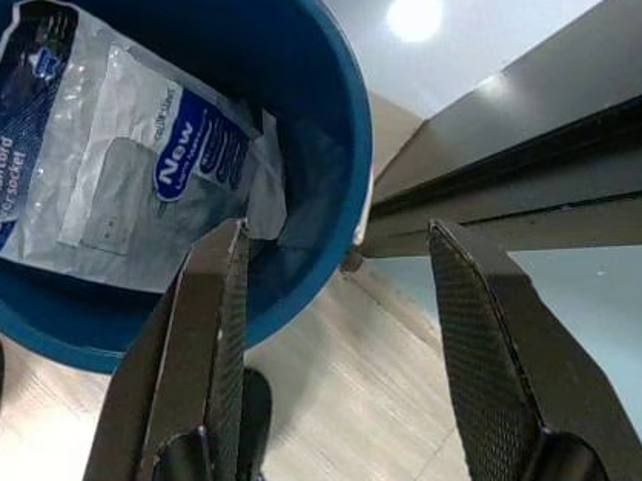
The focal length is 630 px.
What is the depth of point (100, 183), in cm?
46.3
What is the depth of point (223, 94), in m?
0.603
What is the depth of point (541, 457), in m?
0.069
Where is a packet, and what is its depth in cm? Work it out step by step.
Position in the image: (105, 172)
Edges: (93, 282), (158, 56)
Apparent size = √((158 - 93)² + (282 - 56)²) = 235 px
True size ≈ 18.3 cm
Distance = focal length · true size / apparent size = 630 · 18.3 / 235 = 49.1 cm
